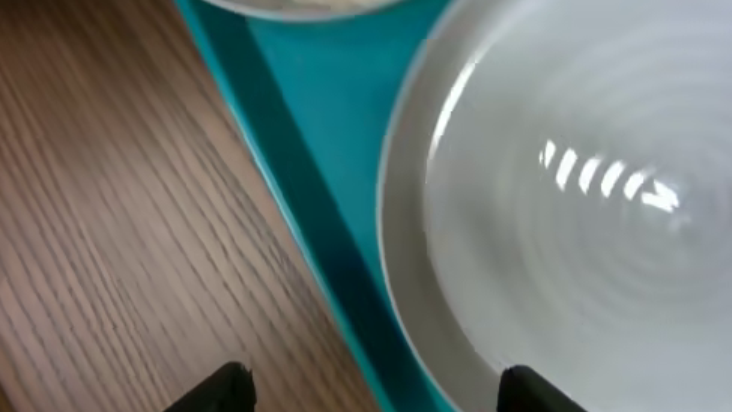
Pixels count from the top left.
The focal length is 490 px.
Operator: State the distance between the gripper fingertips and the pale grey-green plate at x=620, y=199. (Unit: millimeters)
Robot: Around 108 millimeters.
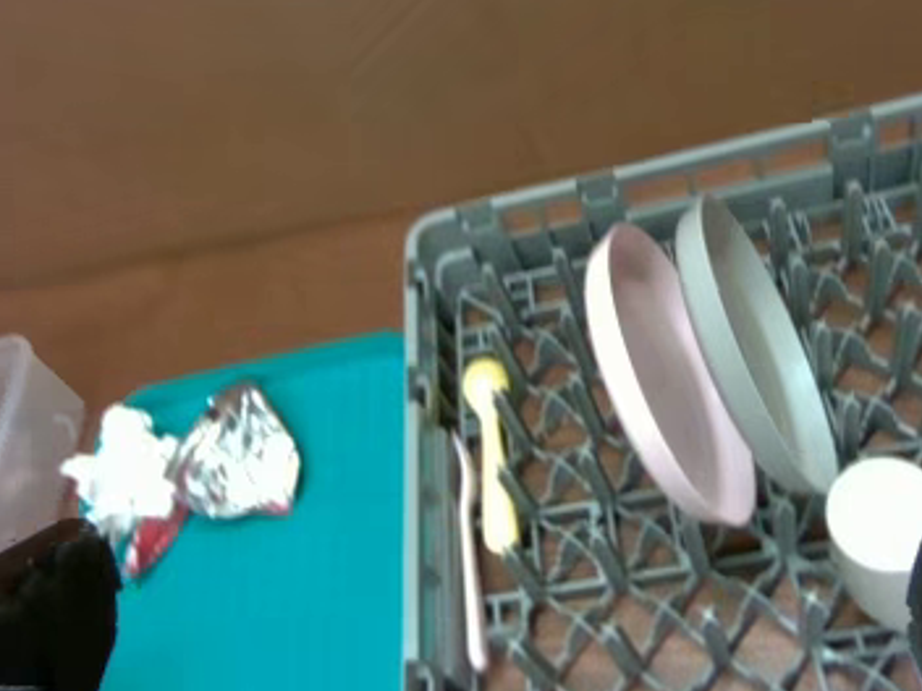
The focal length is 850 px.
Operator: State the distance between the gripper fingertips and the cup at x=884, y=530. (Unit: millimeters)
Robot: Around 376 millimeters.
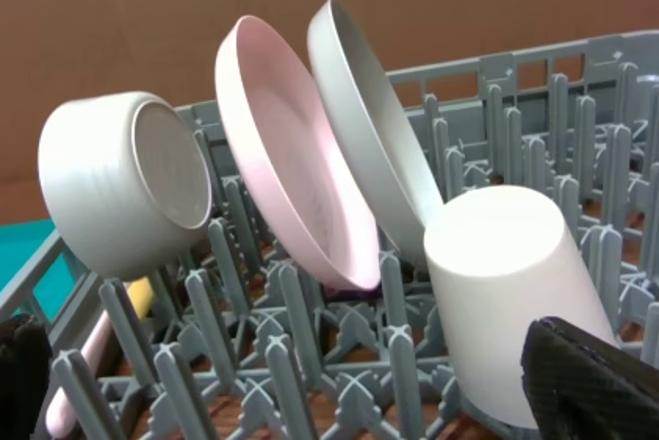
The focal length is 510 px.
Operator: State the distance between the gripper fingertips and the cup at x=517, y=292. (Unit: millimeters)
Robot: Around 129 millimeters.
